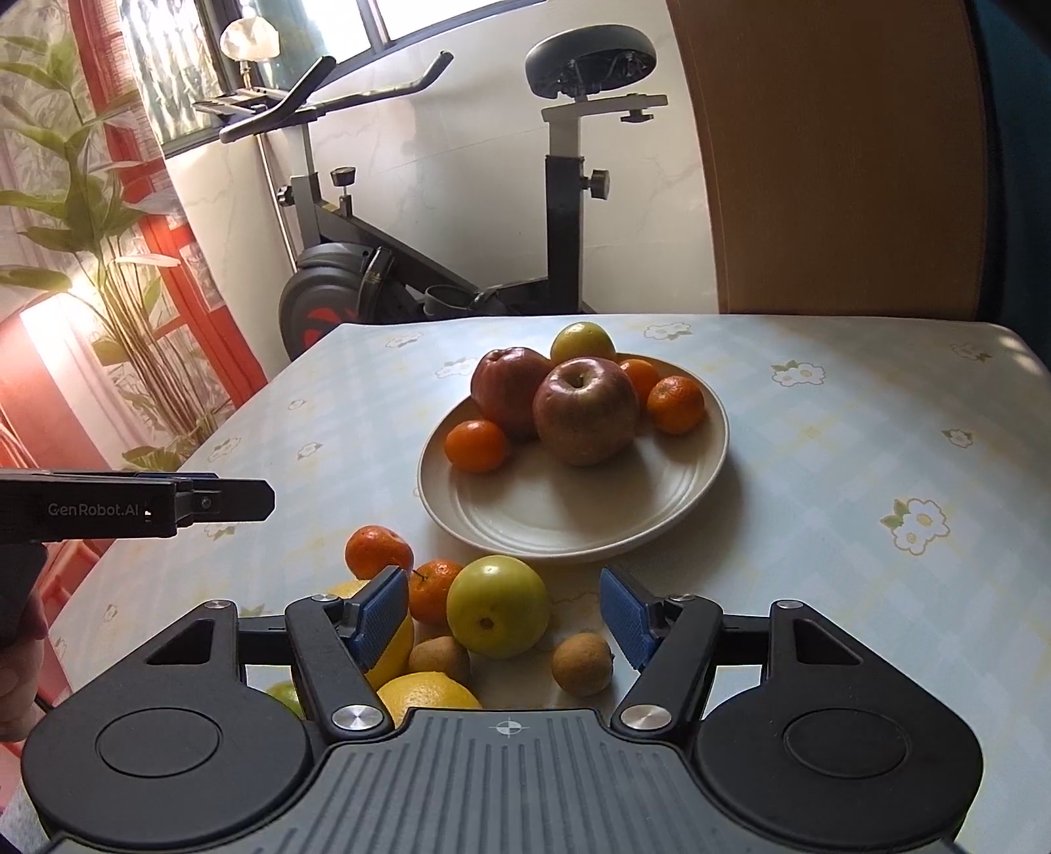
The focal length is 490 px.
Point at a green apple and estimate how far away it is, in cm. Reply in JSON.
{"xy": [498, 606], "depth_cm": 20.1}
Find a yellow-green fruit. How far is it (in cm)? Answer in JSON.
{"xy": [581, 342], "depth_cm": 32.8}
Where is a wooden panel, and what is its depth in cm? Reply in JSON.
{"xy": [841, 152], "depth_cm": 29.8}
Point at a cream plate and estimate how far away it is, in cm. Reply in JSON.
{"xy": [571, 506], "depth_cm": 28.4}
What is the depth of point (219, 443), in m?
0.498
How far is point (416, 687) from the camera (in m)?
0.170
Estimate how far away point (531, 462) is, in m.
0.323
